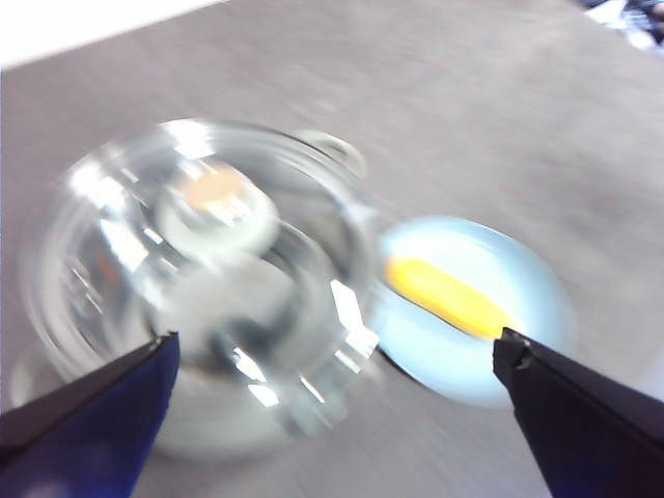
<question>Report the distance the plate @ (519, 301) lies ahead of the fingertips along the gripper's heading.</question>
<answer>32 centimetres</answer>
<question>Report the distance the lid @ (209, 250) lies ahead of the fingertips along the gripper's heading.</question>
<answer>17 centimetres</answer>
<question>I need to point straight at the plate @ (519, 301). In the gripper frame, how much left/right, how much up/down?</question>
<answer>18 centimetres right and 15 centimetres down</answer>
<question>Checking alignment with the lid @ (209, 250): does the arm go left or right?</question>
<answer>Left</answer>
